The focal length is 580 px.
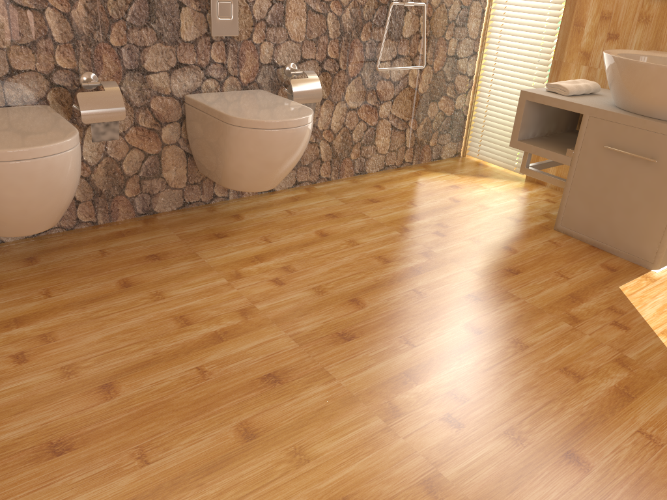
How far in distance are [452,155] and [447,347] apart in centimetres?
201

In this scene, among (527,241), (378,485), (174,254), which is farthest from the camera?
(527,241)

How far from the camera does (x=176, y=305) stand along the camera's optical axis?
188 centimetres

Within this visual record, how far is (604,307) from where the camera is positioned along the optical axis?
6.73ft

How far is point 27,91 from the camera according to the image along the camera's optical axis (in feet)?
6.56

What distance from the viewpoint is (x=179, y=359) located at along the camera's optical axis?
5.34 ft

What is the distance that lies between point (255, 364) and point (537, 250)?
1.39 metres

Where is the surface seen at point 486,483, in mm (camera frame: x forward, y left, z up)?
(1304, -345, -527)

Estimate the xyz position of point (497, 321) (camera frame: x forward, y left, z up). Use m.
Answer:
(1.92, -0.54, -0.24)

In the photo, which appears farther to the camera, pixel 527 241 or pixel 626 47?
pixel 626 47

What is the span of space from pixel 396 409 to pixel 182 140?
150cm

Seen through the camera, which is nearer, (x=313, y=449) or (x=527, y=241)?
(x=313, y=449)

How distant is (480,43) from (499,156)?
65 cm

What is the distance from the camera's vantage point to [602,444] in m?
1.44

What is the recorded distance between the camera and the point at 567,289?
84.7 inches

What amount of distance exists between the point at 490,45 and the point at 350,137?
106cm

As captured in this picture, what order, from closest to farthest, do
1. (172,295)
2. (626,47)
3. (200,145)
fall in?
(172,295), (200,145), (626,47)

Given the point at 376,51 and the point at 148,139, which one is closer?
the point at 148,139

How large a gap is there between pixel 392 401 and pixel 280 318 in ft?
1.60

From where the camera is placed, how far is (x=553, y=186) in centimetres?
317

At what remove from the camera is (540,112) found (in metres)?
2.74

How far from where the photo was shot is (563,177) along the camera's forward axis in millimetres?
3113

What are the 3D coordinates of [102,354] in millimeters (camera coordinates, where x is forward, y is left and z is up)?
(1624, 649, -294)
